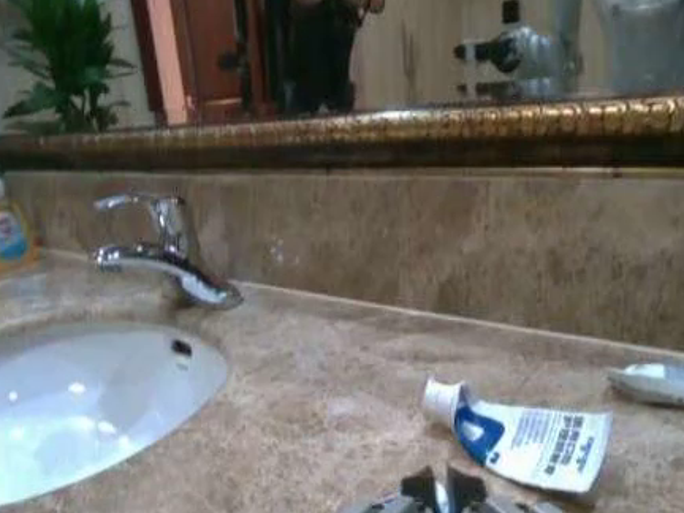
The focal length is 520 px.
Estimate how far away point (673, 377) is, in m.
0.405
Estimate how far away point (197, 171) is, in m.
0.797
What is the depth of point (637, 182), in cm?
46.8
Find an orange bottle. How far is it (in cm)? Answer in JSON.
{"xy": [2, 228], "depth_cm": 99.6}
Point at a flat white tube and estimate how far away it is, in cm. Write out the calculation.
Location: (521, 437)
Opposite edges: (448, 427), (603, 457)
Apparent size = √((603 - 448)² + (457 - 427)²) = 158 px
Actual size ≈ 11.7 cm
Depth = focal length · actual size / apparent size = 520 · 11.7 / 158 = 38.5 cm
